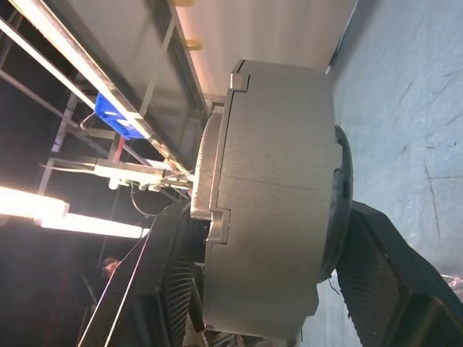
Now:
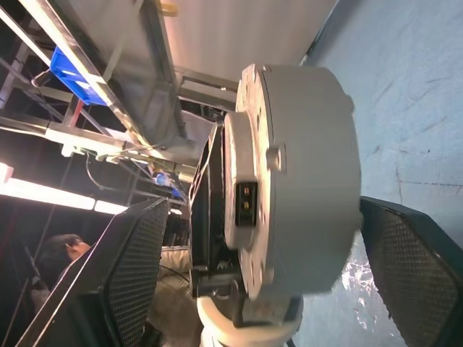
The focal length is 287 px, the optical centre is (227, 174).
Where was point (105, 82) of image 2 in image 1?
[141, 117]
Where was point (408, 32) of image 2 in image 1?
[422, 30]
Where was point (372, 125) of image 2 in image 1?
[398, 125]
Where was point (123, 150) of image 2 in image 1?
[163, 177]
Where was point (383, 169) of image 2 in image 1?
[413, 168]
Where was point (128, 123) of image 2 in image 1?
[165, 153]
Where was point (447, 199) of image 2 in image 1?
out of view
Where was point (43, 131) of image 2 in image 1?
[92, 168]
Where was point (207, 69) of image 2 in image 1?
hidden
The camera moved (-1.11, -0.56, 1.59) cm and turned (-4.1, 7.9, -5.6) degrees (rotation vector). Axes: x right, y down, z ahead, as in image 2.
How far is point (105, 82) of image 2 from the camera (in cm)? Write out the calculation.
In image 1: (141, 117)
Lens distortion: small
With the camera's turn undone = (141, 117) rotated by (4.1, -7.9, 5.6) degrees = (101, 81)
Disparity in x = 101 - 105 = -4 px, too small to triangulate
Depth by eye ≈ 53.7 cm
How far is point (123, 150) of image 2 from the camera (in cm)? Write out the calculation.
In image 1: (163, 177)
Lens distortion: small
With the camera's turn undone = (163, 177) rotated by (4.1, -7.9, 5.6) degrees = (121, 148)
Disparity in x = 121 - 123 = -2 px, too small to triangulate
Depth by eye ≈ 92.3 cm
